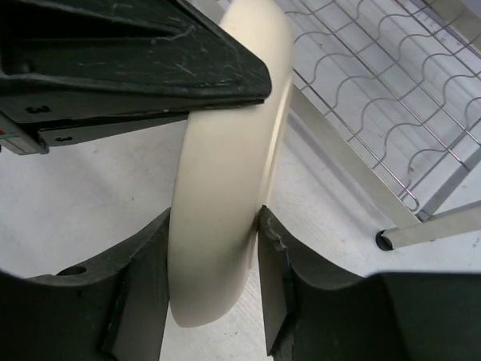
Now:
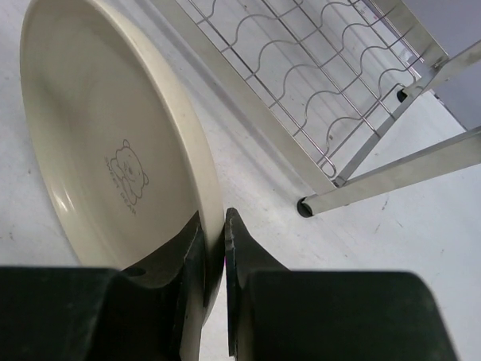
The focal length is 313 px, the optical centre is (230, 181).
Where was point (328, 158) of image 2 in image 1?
[410, 191]
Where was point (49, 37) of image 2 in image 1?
hidden
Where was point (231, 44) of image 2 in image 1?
[310, 82]
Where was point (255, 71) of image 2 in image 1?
[333, 107]
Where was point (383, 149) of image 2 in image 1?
[473, 182]
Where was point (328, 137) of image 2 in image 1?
[409, 169]
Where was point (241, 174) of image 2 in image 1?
[318, 205]
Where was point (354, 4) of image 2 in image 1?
[434, 34]
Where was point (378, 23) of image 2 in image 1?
[462, 51]
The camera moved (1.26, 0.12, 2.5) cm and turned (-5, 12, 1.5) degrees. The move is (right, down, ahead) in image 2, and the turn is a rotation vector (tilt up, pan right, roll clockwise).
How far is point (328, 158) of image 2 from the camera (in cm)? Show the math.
Match in image 1: (410, 191)
Lens distortion: small
Without the rotation = (410, 191) rotated by (5, -12, -1.5) degrees = (331, 160)
Parallax in x = 331 - 328 = 3 px, too small to triangulate
Depth by eye: about 38.9 cm
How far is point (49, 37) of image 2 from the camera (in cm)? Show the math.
Match in image 1: hidden, so can't triangulate
Depth by eye: about 17.1 cm
